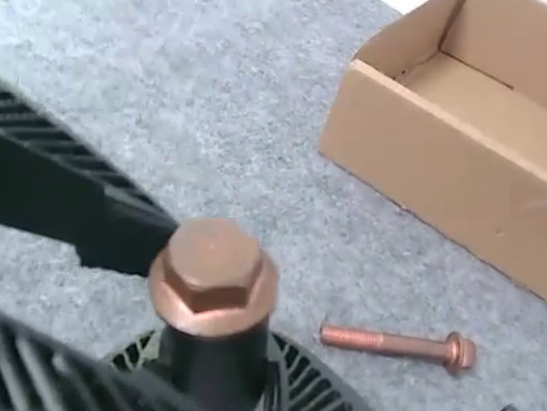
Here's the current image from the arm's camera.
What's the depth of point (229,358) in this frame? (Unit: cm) Its depth is about 10.6 centimeters.
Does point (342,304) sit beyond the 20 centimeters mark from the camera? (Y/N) Y.
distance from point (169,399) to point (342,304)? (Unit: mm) Roughly 229 millimeters.
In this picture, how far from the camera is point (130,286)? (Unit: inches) Close to 11.2 inches.
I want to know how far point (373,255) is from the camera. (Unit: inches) About 13.1 inches.
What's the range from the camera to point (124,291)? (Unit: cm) The depth is 28.2 centimeters.
